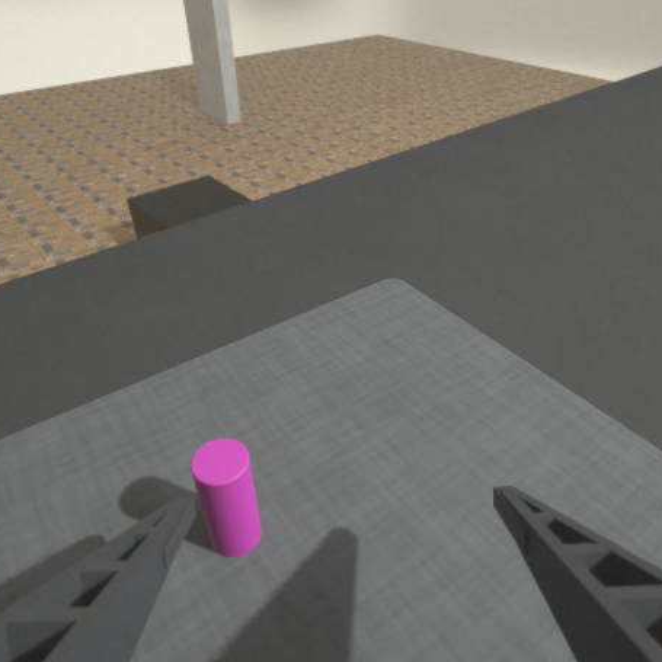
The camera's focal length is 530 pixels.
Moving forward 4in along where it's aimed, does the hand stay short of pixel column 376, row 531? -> no
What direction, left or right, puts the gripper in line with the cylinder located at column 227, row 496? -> left
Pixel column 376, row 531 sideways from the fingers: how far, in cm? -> right 1.3cm
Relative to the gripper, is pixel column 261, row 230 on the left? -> yes
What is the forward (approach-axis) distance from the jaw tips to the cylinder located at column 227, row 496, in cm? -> 1.7cm
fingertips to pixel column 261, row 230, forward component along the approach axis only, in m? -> 0.257m
